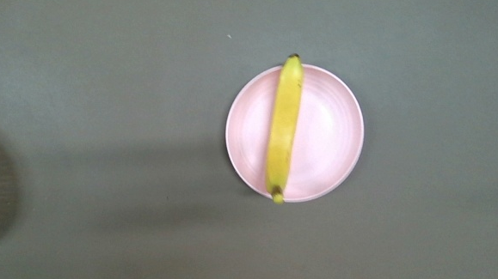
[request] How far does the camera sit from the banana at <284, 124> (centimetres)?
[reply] Approximately 46 centimetres
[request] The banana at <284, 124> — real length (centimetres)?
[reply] Approximately 20 centimetres
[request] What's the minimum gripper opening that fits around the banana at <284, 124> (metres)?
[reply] Approximately 0.04 metres
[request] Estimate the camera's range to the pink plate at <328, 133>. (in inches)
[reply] Approximately 19 inches
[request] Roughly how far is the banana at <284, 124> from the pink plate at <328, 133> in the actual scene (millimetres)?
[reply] Approximately 75 millimetres
